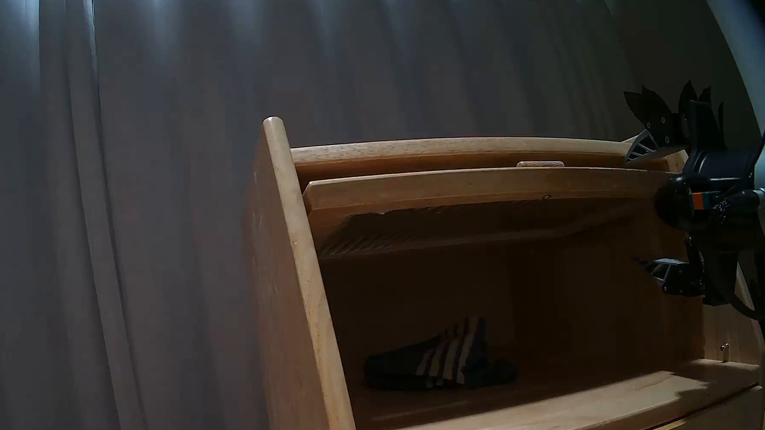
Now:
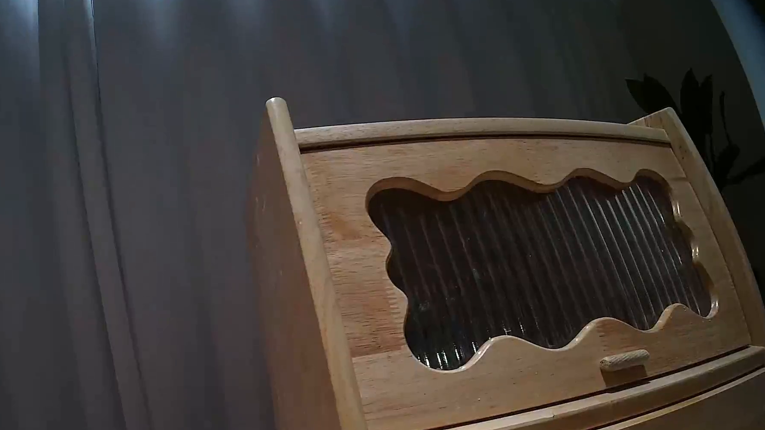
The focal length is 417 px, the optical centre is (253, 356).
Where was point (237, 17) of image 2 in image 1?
[237, 27]
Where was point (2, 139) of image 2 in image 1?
[2, 146]
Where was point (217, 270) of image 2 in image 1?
[215, 279]
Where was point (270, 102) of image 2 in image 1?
[267, 121]
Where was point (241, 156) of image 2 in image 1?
[240, 166]
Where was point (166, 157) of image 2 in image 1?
[165, 166]
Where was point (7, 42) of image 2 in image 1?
[7, 49]
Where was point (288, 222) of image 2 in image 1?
[284, 241]
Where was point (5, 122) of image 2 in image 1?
[5, 128]
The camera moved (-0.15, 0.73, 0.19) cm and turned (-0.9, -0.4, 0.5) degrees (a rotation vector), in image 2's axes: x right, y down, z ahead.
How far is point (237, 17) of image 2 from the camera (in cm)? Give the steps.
In image 1: (237, 27)
Lens distortion: too large to triangulate
Depth by eye ~ 108.9 cm
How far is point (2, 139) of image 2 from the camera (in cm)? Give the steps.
In image 1: (2, 146)
Lens distortion: too large to triangulate
Depth by eye ~ 100.4 cm
